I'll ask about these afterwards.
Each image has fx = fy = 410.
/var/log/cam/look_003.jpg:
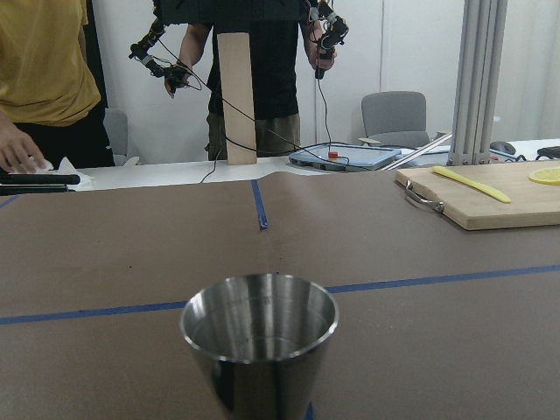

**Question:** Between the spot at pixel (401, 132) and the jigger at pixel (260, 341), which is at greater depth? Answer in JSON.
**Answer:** {"result": "spot at pixel (401, 132)"}

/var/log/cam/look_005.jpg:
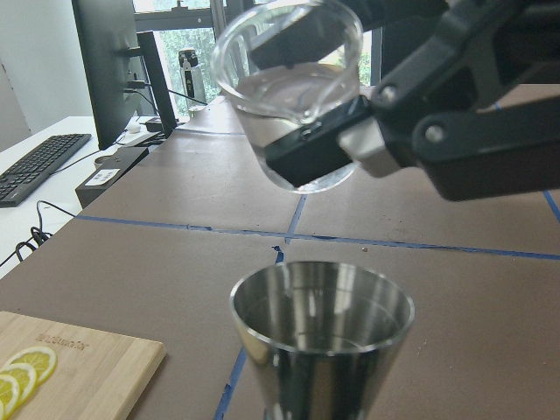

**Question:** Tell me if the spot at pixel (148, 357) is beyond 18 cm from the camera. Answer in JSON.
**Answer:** {"result": true}

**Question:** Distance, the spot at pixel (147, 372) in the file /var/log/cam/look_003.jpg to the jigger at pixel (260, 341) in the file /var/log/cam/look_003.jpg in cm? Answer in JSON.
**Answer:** {"result_cm": 15.4}

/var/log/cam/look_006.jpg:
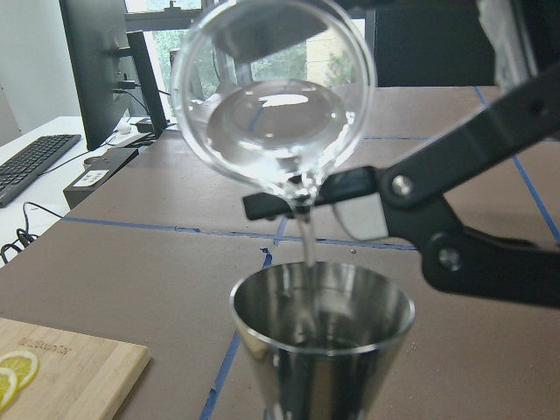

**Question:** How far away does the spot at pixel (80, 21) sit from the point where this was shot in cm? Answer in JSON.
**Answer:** {"result_cm": 82.5}

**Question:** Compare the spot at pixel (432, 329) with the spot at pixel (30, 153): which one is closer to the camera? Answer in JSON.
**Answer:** {"result": "spot at pixel (432, 329)"}

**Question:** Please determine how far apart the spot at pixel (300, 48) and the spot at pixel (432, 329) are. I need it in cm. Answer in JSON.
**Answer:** {"result_cm": 41.9}

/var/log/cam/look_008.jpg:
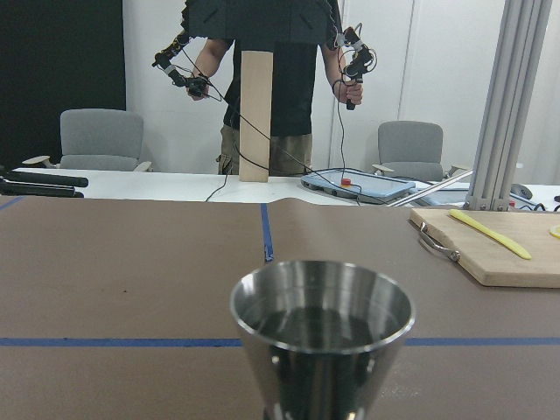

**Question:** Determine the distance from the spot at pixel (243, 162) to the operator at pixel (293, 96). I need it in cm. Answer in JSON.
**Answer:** {"result_cm": 43.0}

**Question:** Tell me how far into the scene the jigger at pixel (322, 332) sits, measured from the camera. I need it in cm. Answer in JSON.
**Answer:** {"result_cm": 23.9}

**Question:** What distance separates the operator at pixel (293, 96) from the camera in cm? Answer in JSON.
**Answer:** {"result_cm": 156.3}

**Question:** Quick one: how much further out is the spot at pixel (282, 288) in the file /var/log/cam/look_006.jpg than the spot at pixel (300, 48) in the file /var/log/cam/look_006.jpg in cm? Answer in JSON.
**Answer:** {"result_cm": 7.8}

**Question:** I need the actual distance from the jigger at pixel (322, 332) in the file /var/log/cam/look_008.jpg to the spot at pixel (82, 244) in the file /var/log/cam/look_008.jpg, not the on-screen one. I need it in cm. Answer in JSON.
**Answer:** {"result_cm": 37.5}

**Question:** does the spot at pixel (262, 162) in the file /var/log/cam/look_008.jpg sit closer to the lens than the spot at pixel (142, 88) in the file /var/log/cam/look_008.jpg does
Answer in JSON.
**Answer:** {"result": true}

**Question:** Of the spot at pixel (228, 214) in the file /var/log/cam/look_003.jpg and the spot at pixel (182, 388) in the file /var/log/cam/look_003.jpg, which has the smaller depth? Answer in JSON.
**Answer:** {"result": "spot at pixel (182, 388) in the file /var/log/cam/look_003.jpg"}

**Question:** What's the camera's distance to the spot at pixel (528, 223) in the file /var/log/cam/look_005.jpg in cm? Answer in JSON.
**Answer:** {"result_cm": 60.7}

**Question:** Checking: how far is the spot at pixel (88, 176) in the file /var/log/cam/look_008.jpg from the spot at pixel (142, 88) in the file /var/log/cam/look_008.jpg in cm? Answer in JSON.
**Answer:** {"result_cm": 131.1}

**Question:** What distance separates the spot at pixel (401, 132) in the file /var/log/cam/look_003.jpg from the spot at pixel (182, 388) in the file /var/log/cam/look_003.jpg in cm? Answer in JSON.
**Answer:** {"result_cm": 248.1}

